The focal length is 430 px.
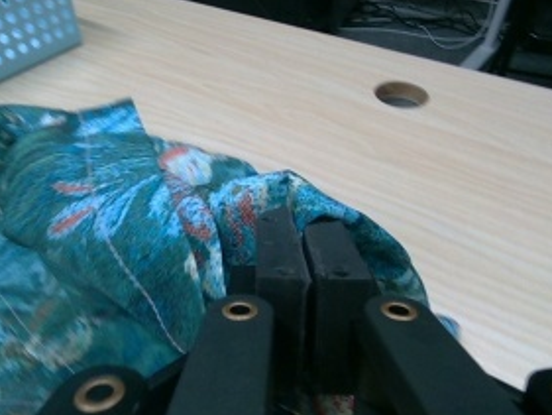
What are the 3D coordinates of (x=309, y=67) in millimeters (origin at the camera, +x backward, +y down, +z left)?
(-445, -144, -34)

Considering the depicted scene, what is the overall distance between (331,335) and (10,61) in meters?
0.48

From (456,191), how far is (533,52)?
3.269 feet

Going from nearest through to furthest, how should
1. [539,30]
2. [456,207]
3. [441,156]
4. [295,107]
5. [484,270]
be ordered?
[484,270] → [456,207] → [441,156] → [295,107] → [539,30]

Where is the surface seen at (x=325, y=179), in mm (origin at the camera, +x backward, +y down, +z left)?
(-318, -20, -36)

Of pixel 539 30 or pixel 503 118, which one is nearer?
pixel 503 118

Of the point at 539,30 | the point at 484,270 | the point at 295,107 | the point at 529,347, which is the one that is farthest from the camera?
the point at 539,30

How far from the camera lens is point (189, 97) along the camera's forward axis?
0.40 metres

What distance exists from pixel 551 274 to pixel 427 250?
2.79 inches

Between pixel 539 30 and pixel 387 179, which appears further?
pixel 539 30

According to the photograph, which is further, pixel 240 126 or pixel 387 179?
pixel 240 126

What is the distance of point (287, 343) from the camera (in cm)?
8.1

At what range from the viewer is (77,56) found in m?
0.47

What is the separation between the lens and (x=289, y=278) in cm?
7.9

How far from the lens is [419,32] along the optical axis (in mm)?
1959

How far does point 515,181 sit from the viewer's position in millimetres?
318

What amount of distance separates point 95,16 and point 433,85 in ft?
1.41

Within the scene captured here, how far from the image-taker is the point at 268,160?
33.4 cm

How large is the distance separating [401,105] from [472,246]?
0.18m

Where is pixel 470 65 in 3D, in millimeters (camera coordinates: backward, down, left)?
(-1597, -517, -710)

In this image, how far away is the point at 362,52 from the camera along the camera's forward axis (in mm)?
472

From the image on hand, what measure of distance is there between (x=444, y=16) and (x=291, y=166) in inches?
83.14

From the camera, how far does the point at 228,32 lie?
50.9cm
